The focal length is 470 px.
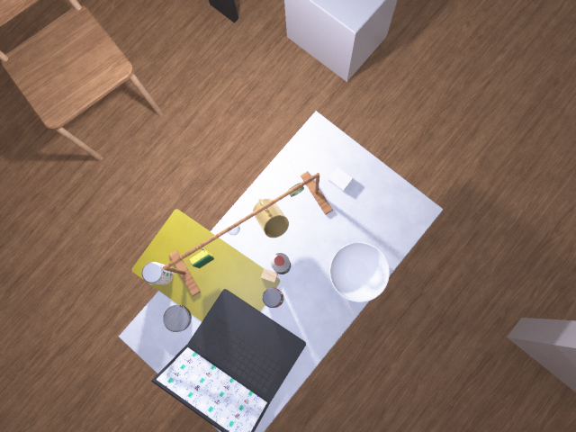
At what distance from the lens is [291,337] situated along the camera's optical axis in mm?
1501

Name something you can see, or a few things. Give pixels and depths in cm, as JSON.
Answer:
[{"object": "can", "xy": [157, 274], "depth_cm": 144.4}, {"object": "laptop", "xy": [231, 365], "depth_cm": 149.1}, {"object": "bowl", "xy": [359, 272], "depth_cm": 154.0}, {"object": "jar", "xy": [273, 297], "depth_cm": 141.6}]

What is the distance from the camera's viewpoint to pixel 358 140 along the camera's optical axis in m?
2.368

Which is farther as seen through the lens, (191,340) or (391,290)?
(391,290)

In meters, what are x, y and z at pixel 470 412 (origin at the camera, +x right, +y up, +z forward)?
(0.814, -0.879, 2.114)

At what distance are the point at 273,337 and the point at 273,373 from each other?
0.368 feet

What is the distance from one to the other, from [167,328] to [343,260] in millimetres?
602

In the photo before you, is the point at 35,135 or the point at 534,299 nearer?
the point at 534,299

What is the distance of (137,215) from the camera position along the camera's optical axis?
2342 millimetres

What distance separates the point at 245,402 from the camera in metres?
1.417

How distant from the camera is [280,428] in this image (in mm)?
2133

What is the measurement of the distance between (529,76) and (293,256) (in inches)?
66.34

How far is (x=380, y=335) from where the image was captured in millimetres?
2190

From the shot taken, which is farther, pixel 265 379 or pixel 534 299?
pixel 534 299

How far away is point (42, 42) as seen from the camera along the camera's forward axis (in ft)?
6.642

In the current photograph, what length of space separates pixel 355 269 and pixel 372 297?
0.370 ft

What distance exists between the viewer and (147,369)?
2204 mm

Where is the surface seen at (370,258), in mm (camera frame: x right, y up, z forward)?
(267, -139, 1536)
